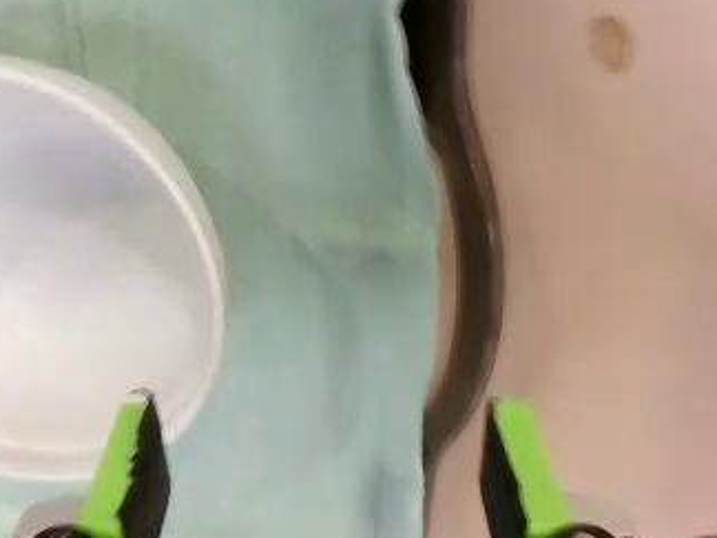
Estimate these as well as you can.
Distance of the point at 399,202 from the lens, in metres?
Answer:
Approx. 0.210 metres
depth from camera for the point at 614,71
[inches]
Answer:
Approx. 8.1 inches
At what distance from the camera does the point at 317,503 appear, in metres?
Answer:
Approx. 0.265 metres
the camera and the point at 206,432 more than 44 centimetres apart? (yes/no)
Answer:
No
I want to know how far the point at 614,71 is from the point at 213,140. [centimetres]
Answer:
Approx. 10.9 centimetres
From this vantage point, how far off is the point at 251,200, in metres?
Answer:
Approx. 0.217 metres
